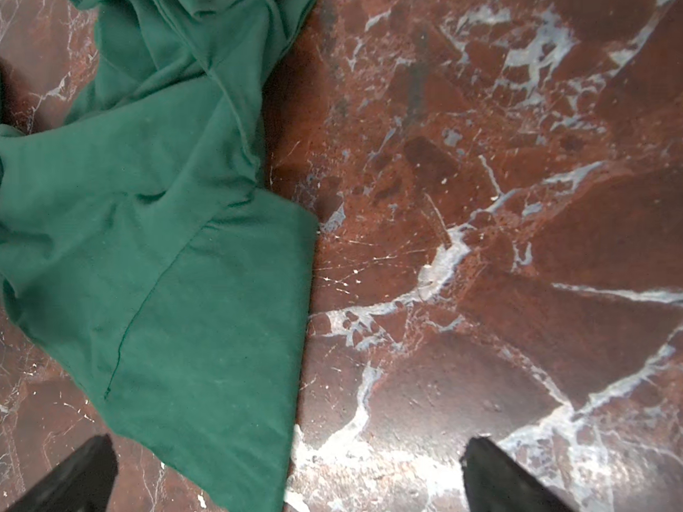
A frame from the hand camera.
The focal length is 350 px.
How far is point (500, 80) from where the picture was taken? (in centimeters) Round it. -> About 18 centimeters from the camera.
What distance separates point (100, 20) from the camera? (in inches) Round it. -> Roughly 8 inches from the viewpoint.
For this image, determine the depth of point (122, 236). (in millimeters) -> Point (122, 236) sits about 232 millimeters away.
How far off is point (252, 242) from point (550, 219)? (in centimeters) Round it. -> Best guess: 15 centimeters.
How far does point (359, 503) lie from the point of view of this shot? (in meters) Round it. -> Roughly 0.21 meters.
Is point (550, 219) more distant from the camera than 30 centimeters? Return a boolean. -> false
